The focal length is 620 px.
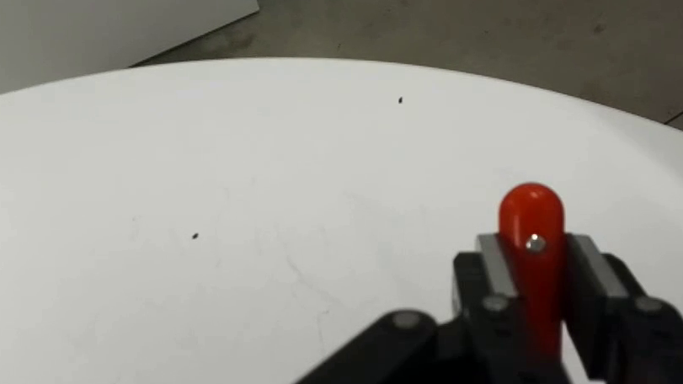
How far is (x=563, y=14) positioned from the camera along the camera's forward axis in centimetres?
146.5

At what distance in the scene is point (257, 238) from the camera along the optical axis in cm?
28.8

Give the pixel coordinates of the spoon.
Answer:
(532, 210)

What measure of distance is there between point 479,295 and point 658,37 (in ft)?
4.790

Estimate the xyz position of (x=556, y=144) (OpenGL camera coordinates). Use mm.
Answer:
(102, 23, -285)

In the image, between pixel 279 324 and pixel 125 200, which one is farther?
pixel 125 200

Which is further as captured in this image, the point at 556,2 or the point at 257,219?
the point at 556,2

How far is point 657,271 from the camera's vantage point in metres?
0.235

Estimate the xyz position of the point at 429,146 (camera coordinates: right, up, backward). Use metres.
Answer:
(0.043, 0.022, -0.299)

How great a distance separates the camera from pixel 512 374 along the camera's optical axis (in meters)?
0.096

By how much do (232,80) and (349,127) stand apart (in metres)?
0.082

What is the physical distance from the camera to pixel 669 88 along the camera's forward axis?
125.5 cm

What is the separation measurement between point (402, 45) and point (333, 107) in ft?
4.033

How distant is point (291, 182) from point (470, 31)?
129.2cm

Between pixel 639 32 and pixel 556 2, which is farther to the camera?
pixel 556 2

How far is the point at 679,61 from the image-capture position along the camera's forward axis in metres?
1.301

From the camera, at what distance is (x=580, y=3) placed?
1482 millimetres

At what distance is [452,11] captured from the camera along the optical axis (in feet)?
5.092
